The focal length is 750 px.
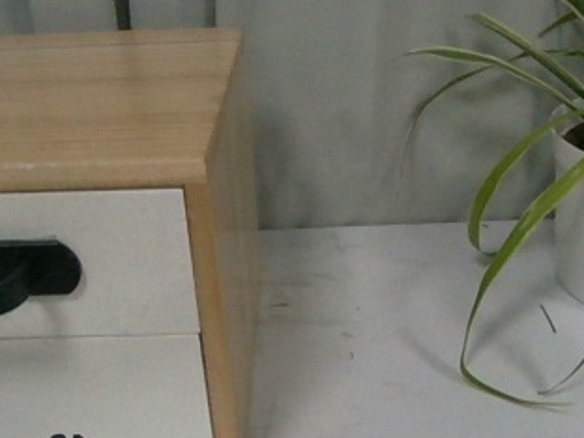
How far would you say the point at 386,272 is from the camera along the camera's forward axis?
658 mm

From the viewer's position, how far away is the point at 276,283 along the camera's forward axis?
650 millimetres

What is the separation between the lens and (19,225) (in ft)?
1.116

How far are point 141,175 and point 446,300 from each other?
354 mm

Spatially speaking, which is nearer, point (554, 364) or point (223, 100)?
point (223, 100)

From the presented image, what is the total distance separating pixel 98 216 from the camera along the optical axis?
1.109ft

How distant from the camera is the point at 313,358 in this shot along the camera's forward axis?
55.0 cm

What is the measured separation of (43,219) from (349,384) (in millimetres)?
265

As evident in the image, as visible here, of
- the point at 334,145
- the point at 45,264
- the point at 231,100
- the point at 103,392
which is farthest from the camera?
the point at 334,145

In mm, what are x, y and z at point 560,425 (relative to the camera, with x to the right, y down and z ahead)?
(175, 135, 475)

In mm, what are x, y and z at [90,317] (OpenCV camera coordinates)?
(-99, 48, 363)

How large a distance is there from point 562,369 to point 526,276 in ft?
0.419

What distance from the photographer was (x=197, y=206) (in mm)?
336

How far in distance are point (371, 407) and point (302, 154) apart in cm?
27.4

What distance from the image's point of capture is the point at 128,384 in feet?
1.261

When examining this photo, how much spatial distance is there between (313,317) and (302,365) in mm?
63

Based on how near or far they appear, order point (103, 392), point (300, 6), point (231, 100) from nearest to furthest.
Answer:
point (103, 392)
point (231, 100)
point (300, 6)

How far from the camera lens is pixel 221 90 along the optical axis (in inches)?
16.54

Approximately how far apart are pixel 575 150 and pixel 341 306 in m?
0.215

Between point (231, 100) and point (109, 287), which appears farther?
point (231, 100)

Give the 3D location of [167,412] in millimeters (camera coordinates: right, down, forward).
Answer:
(-67, 104, 394)

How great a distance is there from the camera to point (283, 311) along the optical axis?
609 millimetres

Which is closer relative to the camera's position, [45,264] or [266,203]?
[45,264]
